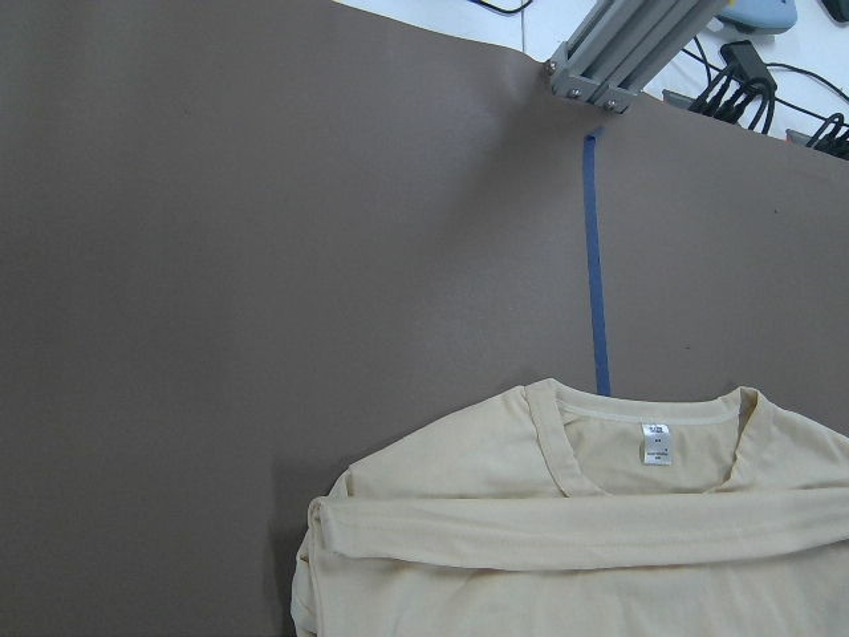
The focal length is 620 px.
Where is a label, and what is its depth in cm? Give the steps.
Position in the image: (655, 434)
Endpoints: (657, 424), (657, 465)
Apparent size = 465 - 424 = 41 px
Actual size: about 2.6 cm
Distance from the camera = focal length * actual size / apparent size = 620 * 2.6 / 41 = 39.3 cm
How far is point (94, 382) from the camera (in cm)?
30.1
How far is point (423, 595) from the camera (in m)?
0.320
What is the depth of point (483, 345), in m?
0.382
